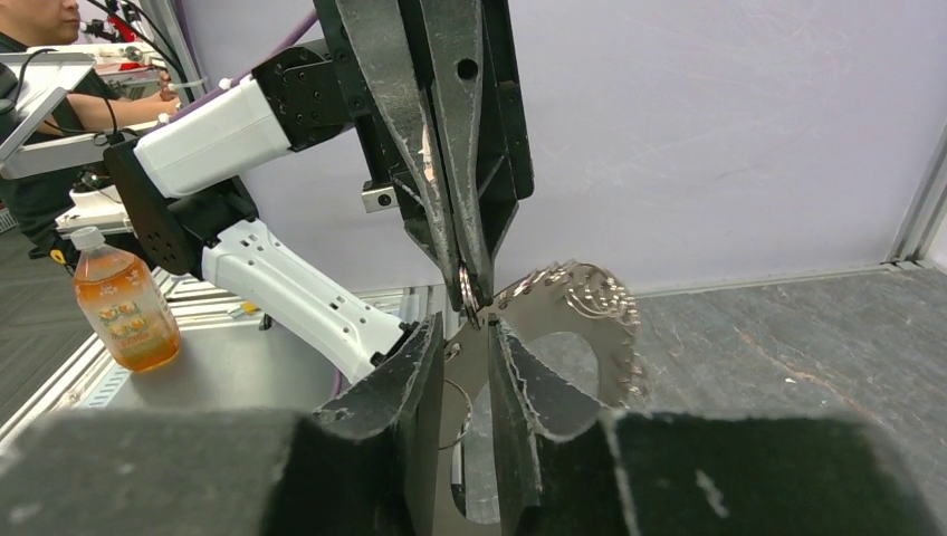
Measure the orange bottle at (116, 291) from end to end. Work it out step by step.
True size: about 20.5 cm
Edges: (82, 229), (157, 366)
Apparent size = sqrt((157 - 82)^2 + (366 - 229)^2) = 156 px
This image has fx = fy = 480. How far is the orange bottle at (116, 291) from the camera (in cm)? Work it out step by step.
Distance = focal length * true size / apparent size = 480 * 20.5 / 156 = 63.1 cm
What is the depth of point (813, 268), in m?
0.787
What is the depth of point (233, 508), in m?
0.030
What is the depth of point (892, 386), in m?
0.530
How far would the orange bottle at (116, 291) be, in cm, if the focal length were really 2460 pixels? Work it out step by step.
Distance = focal length * true size / apparent size = 2460 * 20.5 / 156 = 323.3 cm
